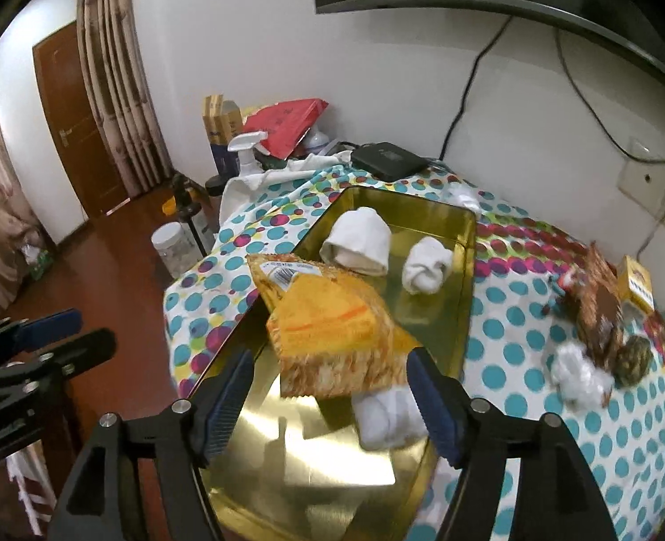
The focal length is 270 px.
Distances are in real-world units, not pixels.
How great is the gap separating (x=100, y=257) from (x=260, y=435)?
2150mm

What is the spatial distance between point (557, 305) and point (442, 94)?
1.123ft

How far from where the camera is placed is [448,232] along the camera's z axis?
0.287m

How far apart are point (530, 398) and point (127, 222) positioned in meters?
2.522

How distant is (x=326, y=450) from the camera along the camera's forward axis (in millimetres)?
161

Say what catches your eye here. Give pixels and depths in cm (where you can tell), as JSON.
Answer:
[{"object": "black box", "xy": [388, 159], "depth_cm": 43.4}, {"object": "white wad", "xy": [581, 374]}, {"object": "dark ball", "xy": [635, 354]}, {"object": "yellow box", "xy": [639, 283]}, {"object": "gold metal tray", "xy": [286, 490], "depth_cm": 14.1}, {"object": "polka-dot cloth", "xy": [530, 334], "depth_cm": 20.5}]

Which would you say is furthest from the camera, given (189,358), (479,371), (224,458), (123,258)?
(123,258)

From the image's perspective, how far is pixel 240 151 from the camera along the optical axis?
1.531 feet

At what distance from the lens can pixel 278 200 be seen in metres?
0.397

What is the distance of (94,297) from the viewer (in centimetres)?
120.4

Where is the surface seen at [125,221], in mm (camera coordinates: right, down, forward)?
(-1739, -429, 1803)

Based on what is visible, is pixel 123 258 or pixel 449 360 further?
pixel 123 258

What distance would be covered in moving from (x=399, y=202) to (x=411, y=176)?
16.7 cm

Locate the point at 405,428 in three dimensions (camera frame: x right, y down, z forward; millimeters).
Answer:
(46, 98, 146)

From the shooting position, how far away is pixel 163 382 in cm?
81.9

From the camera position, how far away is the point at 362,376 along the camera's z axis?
15.2 centimetres

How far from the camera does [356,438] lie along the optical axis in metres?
0.166

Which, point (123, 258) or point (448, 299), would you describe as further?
point (123, 258)
